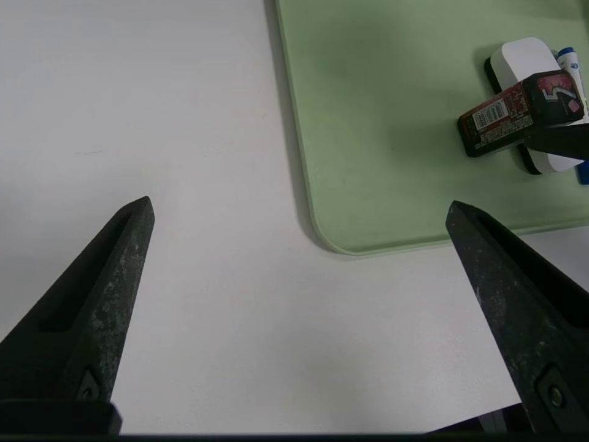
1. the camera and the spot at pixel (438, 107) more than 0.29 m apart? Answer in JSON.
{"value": true}
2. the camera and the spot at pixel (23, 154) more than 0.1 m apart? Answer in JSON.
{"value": true}
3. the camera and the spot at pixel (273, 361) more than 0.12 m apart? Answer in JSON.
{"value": true}
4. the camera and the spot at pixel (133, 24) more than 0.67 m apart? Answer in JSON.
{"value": false}
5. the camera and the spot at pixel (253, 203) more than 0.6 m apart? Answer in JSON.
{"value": false}
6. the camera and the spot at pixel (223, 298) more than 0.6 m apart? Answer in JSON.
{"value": false}
